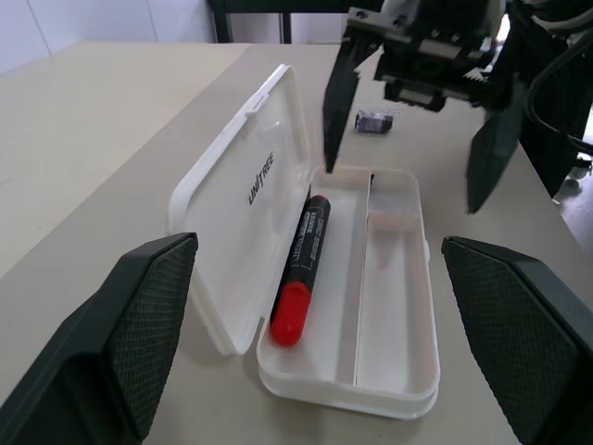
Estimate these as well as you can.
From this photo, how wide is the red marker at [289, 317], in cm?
1.7 centimetres
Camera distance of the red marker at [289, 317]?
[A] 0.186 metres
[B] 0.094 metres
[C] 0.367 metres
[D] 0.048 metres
[A]
